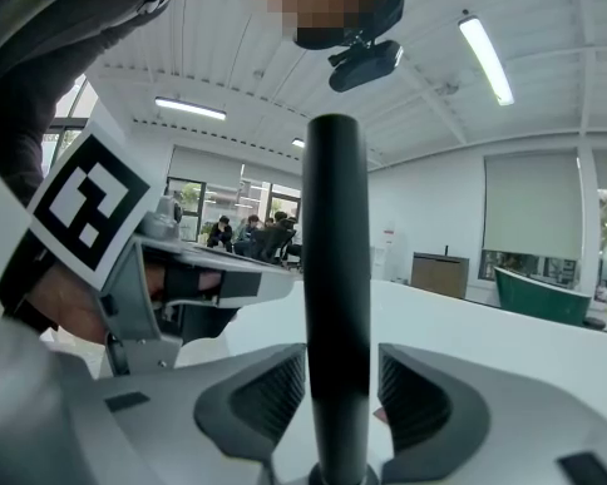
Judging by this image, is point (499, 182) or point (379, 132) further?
point (379, 132)

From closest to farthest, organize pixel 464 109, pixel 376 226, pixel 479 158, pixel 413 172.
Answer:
pixel 464 109
pixel 479 158
pixel 413 172
pixel 376 226

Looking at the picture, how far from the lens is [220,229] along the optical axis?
415.2cm

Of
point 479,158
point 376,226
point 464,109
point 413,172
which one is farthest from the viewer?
point 376,226

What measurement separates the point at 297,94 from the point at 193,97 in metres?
1.738

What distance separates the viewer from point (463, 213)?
241.9 centimetres

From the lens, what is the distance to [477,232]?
2.213 m

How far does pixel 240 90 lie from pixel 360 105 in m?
1.841

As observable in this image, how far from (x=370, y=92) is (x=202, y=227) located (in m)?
4.300

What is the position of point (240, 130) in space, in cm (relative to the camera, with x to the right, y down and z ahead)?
(-139.2, -231.2, 368.7)

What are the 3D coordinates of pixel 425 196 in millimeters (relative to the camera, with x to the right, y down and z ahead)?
(2265, -907, 3037)

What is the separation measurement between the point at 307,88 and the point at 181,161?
3.350 meters

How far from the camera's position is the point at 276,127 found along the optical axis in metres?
3.409

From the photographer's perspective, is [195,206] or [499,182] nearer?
[499,182]

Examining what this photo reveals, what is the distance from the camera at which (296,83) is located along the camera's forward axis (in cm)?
220.8

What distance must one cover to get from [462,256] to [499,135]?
2.045 meters

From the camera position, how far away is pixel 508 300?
134.3 cm

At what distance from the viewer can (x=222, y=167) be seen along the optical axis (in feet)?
14.431

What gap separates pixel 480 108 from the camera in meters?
1.560

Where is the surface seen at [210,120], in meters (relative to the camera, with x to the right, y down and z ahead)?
(-1.936, -2.382, 3.359)

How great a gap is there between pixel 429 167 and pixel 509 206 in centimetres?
163.9

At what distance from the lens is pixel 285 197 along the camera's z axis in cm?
498.0

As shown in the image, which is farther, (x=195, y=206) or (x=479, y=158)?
(x=195, y=206)
